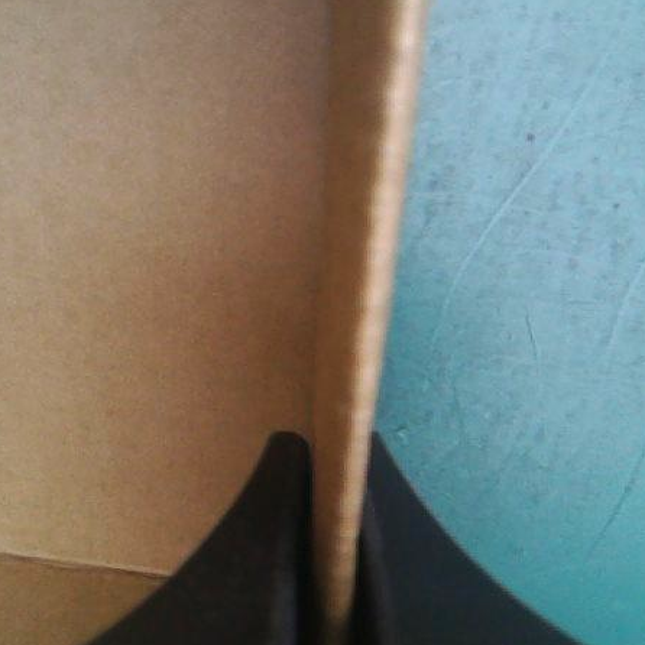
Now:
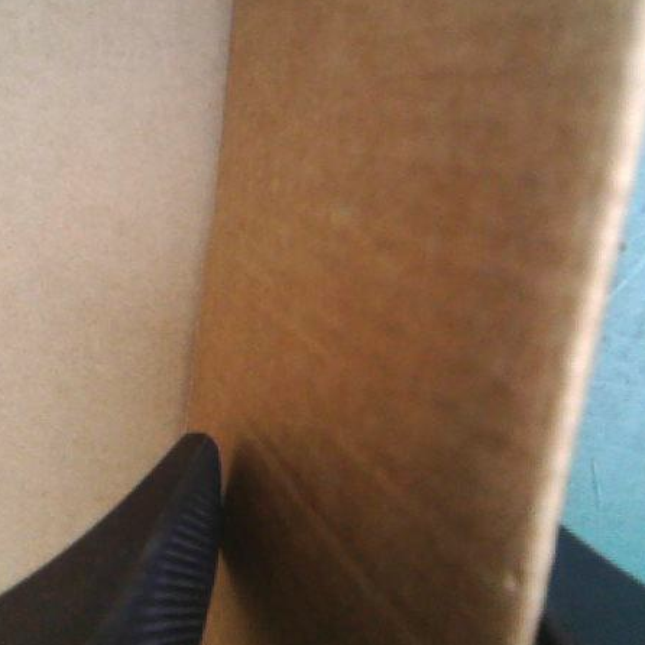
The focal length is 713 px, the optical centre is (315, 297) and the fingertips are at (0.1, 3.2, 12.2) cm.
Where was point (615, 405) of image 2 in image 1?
[540, 268]
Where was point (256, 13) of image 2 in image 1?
out of view
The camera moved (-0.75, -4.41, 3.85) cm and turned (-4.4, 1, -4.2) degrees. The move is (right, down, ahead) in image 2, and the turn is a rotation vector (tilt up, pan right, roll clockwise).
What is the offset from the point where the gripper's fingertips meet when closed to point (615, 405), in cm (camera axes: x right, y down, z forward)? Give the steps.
Same point in image 1: (540, 268)
Lens distortion: small
With the camera's turn undone = (540, 268) rotated by (4.4, -1, 4.2) degrees = (531, 229)
Shift in y = 229 - 405 = -176 px
Pixels from centre = 229 - 297 = -68 px
Depth = (focal length · move down - pixels from centre · move ahead) / shift = (713 · (-4.41) - (-68) · 3.85) / (-176) = (-3144.33 - (-261.8)) / (-176) = -2882.53 / (-176) = 16.4 cm
Right of the camera = (x - centre x) · depth / focal length = (615 - 315) · 16.4 / 713 = 6.9 cm
Down from the camera = (y - centre y) · depth / focal length = (405 - 297) · 16.4 / 713 = 2.5 cm
From the fingertips = (right, down, depth) - fingertips = (6.9, 2.5, 16.4) - (0.1, 3.2, 12.2) = (6.8, -0.7, 4.2) cm
Between the fingers? no
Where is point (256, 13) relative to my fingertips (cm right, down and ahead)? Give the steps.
Same point in image 1: out of view, so can't triangulate
Estimated depth ≈ 13.3 cm
Right of the camera = (x - centre x) · depth / focal length = (256 - 315) · 13.3 / 713 = -1.1 cm
Down from the camera = (y - centre y) · depth / focal length = (13 - 297) · 13.3 / 713 = -5.3 cm
From the fingertips = (right, down, depth) - fingertips = (-1.1, -5.3, 13.3) - (0.1, 3.2, 12.2) = (-1.2, -8.5, 1.1) cm
Between the fingers? no
